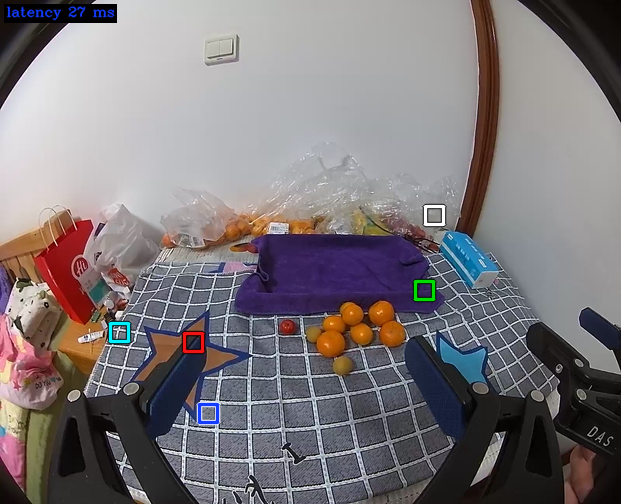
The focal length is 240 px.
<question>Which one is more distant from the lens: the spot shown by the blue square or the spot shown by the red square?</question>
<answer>spot shown by the blue square</answer>
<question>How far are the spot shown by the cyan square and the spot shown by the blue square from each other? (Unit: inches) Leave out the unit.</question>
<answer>9.2</answer>
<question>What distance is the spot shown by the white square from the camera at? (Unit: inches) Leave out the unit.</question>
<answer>25.0</answer>
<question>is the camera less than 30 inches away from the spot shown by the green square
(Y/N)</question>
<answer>Y</answer>
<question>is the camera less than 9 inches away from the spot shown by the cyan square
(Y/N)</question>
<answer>N</answer>
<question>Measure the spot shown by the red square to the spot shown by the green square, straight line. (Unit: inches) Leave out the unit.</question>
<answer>16.1</answer>
